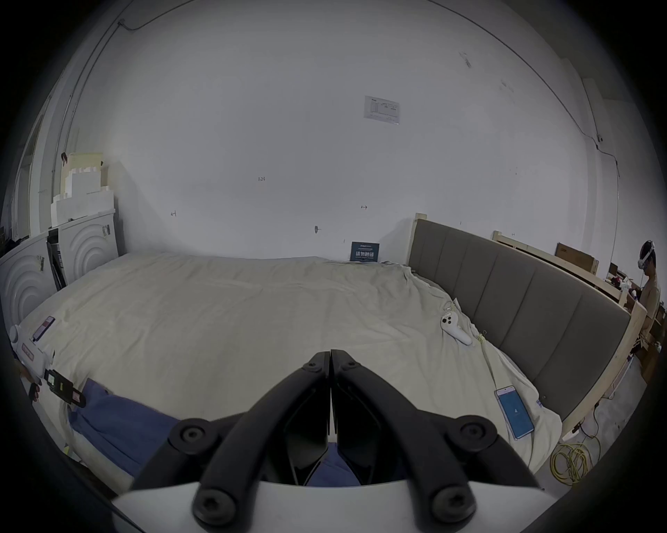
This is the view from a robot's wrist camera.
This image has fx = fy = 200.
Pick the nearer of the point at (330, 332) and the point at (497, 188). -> The point at (330, 332) is nearer the lens.
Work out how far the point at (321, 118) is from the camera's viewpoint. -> Maybe 91.8 centimeters.
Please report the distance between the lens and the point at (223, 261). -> It's roughly 98.4 centimeters from the lens.
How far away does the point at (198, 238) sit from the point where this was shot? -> Somewhere near 107.2 centimeters.
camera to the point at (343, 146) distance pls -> That's 99.1 centimeters.
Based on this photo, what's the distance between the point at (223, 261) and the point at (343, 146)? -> About 93.6 centimeters apart.
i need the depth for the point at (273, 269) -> Close to 93.8 centimeters.
